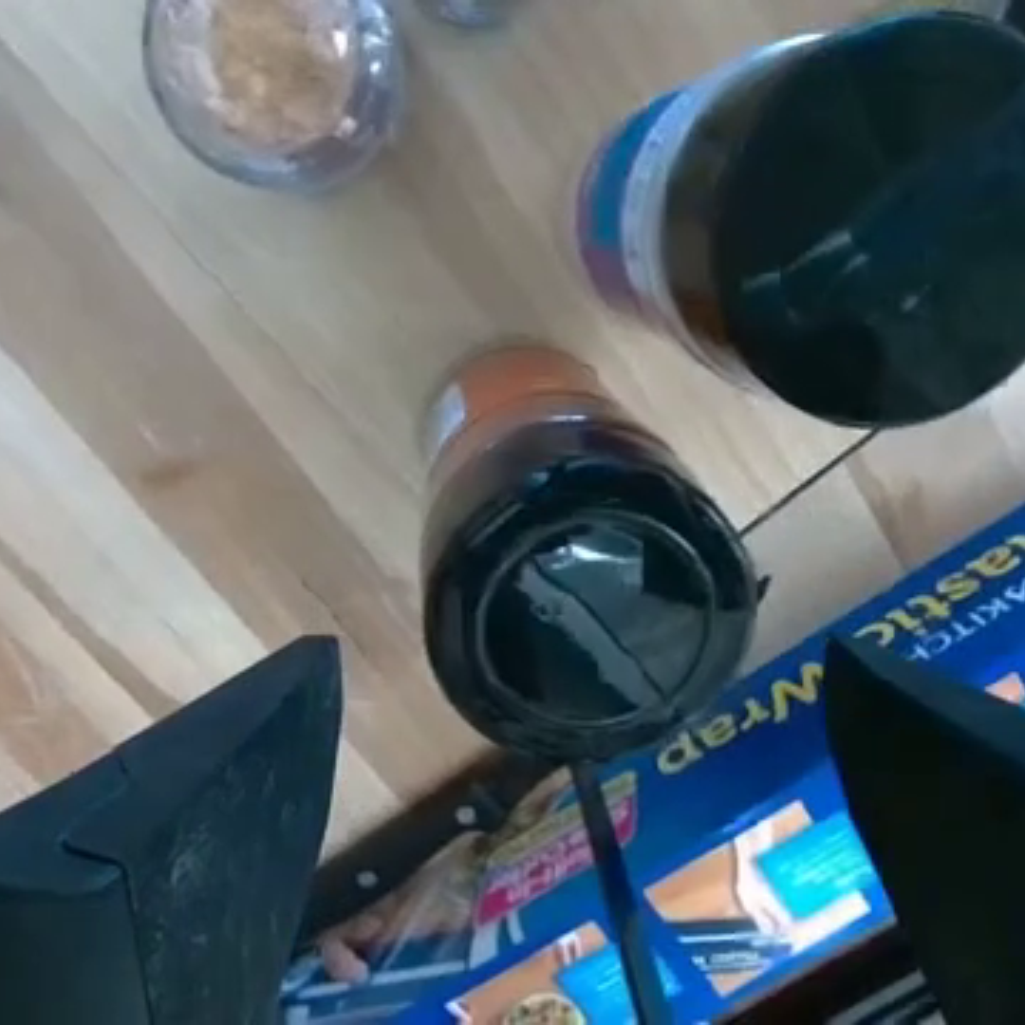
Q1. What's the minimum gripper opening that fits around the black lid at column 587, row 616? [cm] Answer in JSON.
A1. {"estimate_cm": 4.3}

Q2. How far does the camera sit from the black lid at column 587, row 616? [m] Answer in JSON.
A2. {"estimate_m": 0.120}

